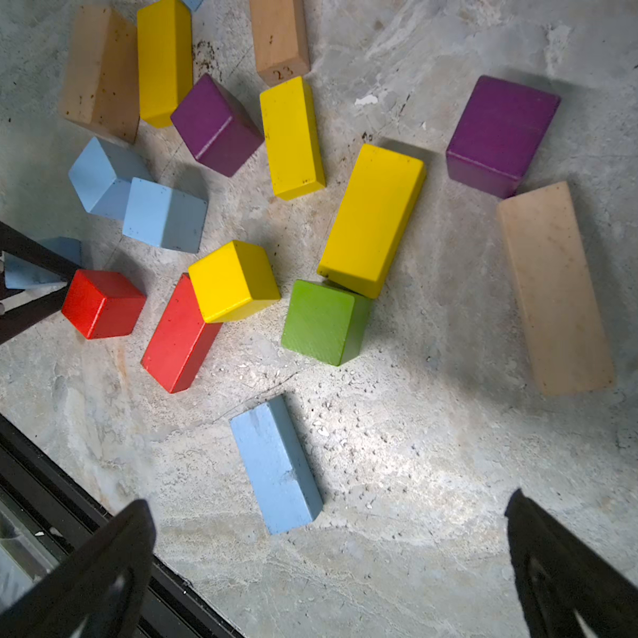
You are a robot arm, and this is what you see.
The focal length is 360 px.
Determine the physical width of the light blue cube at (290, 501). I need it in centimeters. About 3.2 centimetres
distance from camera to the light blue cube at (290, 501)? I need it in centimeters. About 18.3 centimetres
